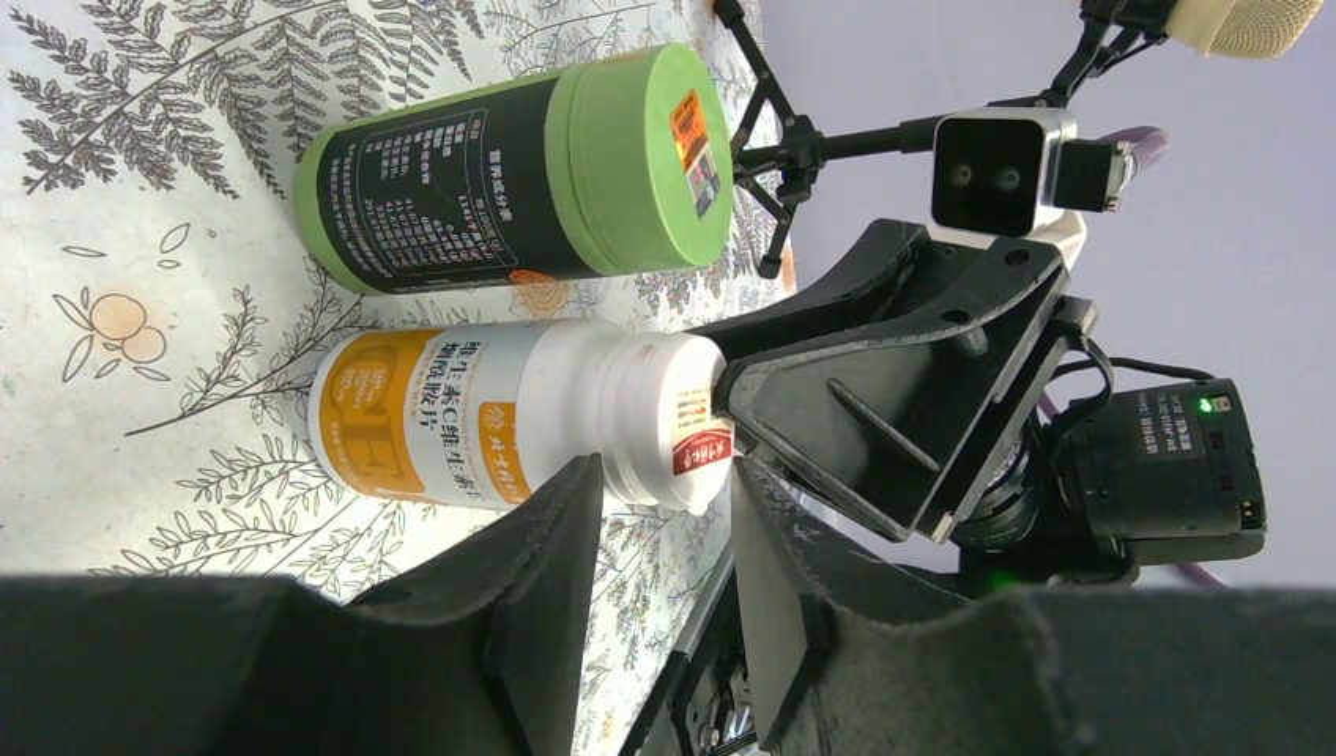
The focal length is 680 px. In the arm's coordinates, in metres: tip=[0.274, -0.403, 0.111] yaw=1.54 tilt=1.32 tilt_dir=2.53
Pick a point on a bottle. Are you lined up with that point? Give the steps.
Bottle: at (457, 410)
Going straight down, the gripper lands at: (661, 470)
Gap right in the picture ≈ -0.010 m
Gap up in the picture ≈ 0.014 m
Picture right, in the arm's axes = (cos(yaw), sin(yaw)) = (cos(1.54), sin(1.54)) = (0.031, 1.000)
Picture up, in the arm's axes = (-sin(yaw), cos(yaw)) = (-1.000, 0.031)
Move = gap right · picture right + gap up · picture up = -0.010 · (0.031, 1.000) + 0.014 · (-1.000, 0.031) = (-0.014, -0.010) m
Goal = tip + move = (0.274, -0.403) + (-0.014, -0.010) = (0.260, -0.413) m
Distance to move = √((-0.014)² + (-0.010)²) = 0.017 m
Lined up (within 0.02 m)? 0.017 < 0.02, so yes
